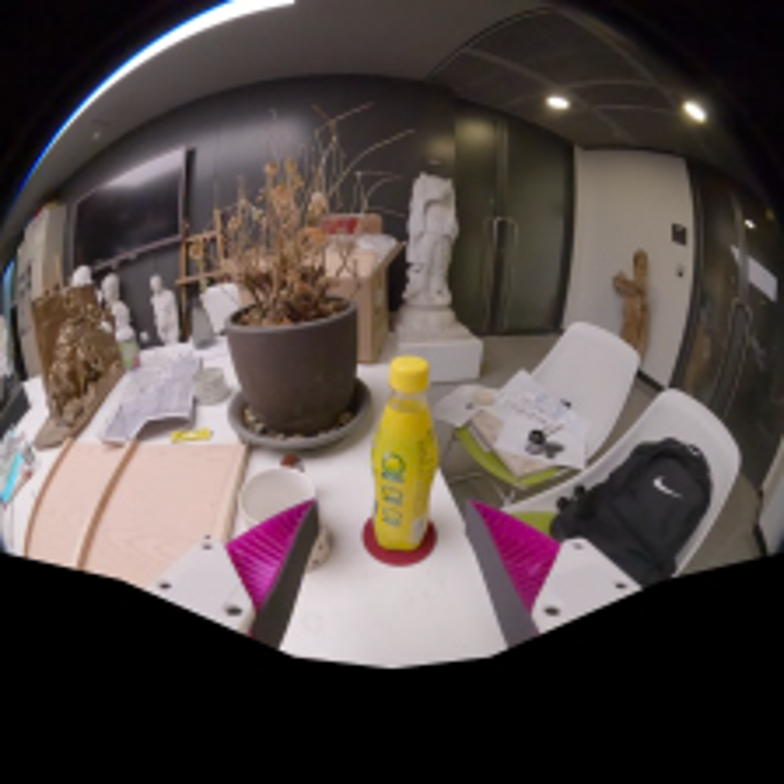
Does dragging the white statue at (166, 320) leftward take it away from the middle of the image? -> yes
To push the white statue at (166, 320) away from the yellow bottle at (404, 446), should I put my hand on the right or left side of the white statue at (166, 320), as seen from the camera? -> right
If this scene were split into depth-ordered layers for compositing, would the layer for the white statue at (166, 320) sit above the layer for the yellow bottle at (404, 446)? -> no
